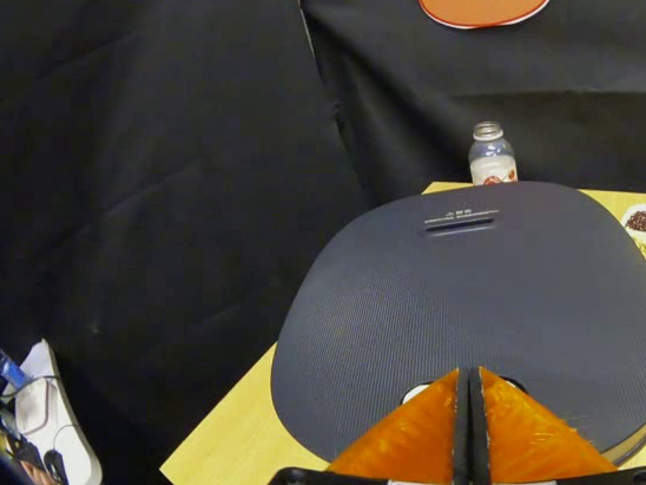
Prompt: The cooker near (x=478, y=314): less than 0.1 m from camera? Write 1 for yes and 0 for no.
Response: 0

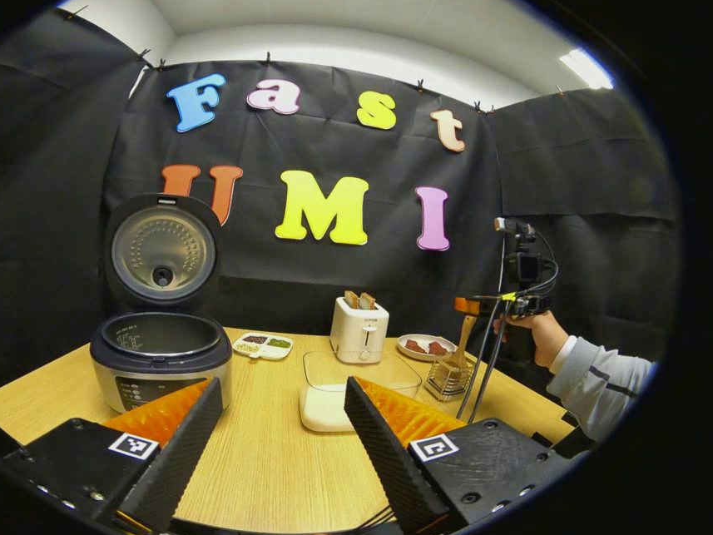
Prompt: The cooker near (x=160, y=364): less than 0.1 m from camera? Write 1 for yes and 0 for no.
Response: 0

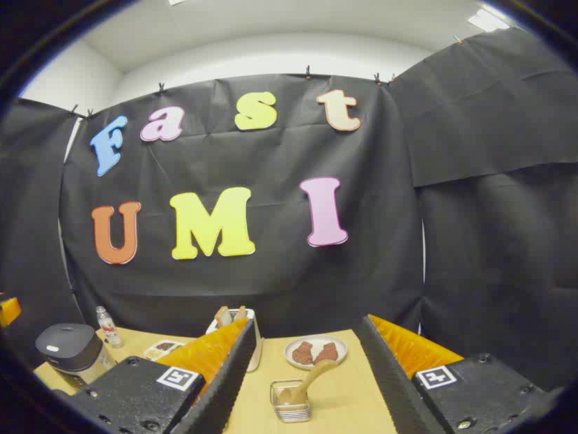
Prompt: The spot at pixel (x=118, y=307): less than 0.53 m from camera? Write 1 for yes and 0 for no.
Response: 0

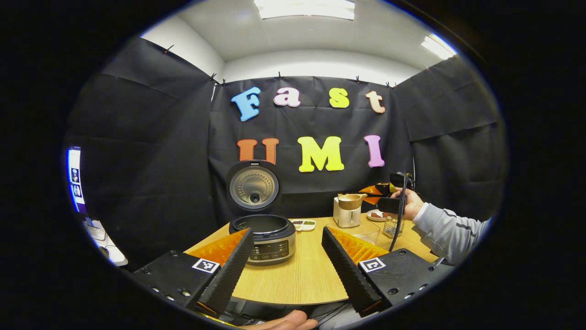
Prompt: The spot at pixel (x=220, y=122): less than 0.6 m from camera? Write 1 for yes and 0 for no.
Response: 0

